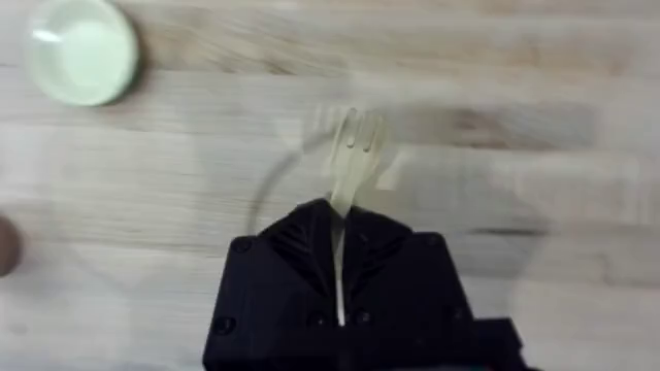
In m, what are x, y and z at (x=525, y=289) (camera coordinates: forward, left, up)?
(0.270, -0.137, -0.079)

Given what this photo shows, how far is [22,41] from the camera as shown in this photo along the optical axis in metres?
0.276

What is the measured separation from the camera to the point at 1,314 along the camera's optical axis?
0.972 feet

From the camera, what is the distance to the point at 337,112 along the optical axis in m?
0.268

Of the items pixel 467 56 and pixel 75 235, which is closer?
pixel 467 56

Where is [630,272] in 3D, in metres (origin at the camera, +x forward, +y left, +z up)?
(0.265, -0.208, -0.065)

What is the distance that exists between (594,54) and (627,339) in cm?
20.3

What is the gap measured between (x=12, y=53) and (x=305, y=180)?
0.773ft

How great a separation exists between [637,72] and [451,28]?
0.424ft

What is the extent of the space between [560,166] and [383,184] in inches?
4.87

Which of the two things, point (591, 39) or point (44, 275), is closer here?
point (591, 39)

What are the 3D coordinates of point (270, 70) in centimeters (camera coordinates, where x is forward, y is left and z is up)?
(26.8, 4.6, 7.8)

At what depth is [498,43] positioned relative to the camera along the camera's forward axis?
258mm

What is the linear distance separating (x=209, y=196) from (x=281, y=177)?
5.5 centimetres

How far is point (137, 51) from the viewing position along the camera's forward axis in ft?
0.889

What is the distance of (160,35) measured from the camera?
27.0 centimetres

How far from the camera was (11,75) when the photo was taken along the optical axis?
0.279 m

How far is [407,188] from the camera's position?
268 millimetres

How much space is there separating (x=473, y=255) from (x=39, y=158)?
0.330 meters

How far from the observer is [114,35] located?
0.872 ft
